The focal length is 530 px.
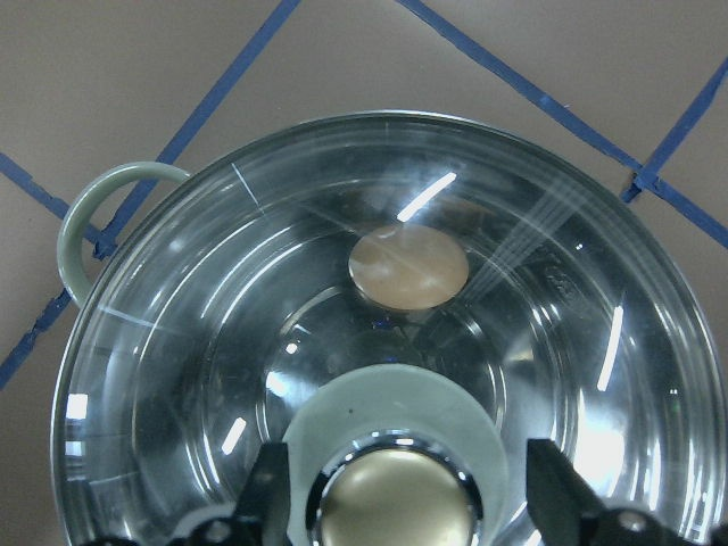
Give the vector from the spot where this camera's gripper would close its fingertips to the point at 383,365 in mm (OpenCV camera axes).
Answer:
(-6, -29, 2)

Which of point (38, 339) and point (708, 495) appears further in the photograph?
point (38, 339)

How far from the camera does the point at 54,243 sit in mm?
333

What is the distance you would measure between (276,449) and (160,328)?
0.308 ft

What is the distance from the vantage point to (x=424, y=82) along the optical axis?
1.092ft

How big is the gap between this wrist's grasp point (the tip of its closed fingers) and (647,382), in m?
0.108

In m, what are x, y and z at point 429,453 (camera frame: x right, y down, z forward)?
(0.016, 0.047, 0.137)

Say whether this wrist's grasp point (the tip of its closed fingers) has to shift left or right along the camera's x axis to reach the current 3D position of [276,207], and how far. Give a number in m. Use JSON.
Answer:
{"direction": "left", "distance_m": 0.048}

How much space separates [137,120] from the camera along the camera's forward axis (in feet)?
1.097

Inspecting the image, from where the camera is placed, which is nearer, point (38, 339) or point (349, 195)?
point (349, 195)

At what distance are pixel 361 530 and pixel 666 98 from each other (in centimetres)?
32.5

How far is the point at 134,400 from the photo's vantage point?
208 mm

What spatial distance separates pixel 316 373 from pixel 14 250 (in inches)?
8.46

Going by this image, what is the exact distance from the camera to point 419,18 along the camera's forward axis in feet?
1.097

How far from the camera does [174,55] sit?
335 millimetres

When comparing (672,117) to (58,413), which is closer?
(58,413)

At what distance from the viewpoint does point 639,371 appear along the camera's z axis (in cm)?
20.7

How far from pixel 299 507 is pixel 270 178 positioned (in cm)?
11.9

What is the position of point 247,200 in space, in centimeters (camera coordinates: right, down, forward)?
(-4.6, -2.8, 20.6)

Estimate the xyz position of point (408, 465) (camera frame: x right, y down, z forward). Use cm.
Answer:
(1.1, 4.9, 13.6)

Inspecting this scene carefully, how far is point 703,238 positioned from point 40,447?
433 mm

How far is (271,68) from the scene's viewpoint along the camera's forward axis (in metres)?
0.334

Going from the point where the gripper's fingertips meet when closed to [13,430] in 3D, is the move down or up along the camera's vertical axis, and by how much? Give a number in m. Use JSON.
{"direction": "down", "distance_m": 0.041}

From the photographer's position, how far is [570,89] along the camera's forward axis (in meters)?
0.332

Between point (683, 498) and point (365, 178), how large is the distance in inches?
6.65
